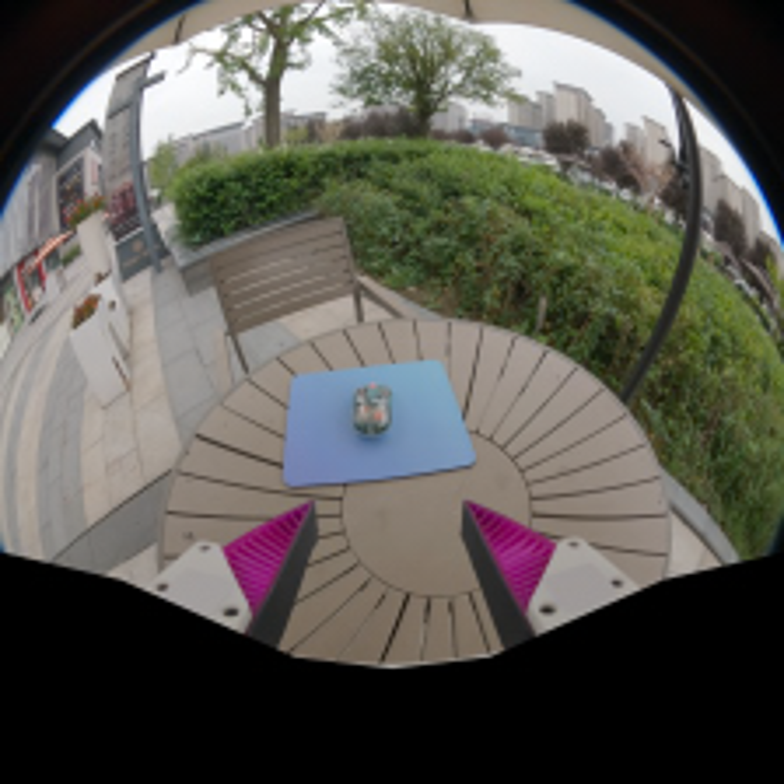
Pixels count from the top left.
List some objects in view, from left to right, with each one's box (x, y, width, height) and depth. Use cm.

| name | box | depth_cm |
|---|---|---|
| green hedge | [168, 140, 270, 105] | 221.8 |
| brown wooden chair | [210, 217, 203, 171] | 91.9 |
| blue mat | [284, 360, 192, 126] | 43.6 |
| small glass jar | [354, 385, 38, 53] | 43.3 |

